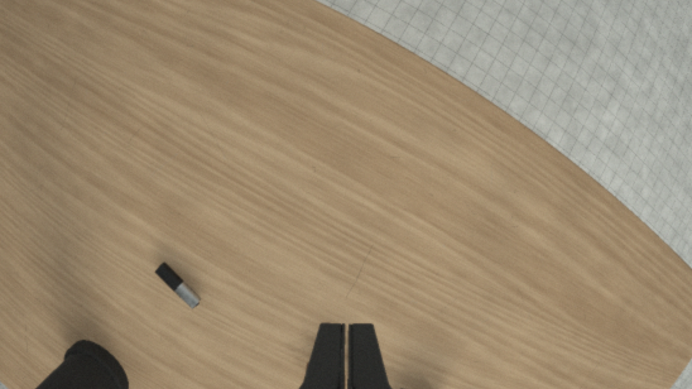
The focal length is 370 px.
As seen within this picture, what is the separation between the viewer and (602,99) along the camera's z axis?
39.63 inches

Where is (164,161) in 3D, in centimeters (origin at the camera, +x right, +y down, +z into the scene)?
(-16.2, -3.0, 30.5)

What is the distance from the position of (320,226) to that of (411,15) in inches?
34.30

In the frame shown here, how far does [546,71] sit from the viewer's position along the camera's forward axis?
3.262 ft

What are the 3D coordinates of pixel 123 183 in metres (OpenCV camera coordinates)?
(-0.211, -0.010, 0.309)

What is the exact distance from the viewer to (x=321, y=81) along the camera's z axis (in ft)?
0.962

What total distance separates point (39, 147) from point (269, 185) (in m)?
0.267

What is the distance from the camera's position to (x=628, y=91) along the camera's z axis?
3.277 feet

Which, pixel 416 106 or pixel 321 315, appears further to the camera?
pixel 321 315

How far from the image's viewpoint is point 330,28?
0.285 m

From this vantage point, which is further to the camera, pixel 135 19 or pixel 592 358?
pixel 592 358

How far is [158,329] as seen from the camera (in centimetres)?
33.8

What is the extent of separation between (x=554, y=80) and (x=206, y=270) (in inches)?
44.05

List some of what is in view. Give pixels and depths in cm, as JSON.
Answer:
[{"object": "battery", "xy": [178, 284], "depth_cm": 31.5}]

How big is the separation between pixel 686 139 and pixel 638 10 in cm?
54.6

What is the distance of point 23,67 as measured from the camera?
11.18 inches

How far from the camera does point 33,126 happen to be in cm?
29.7
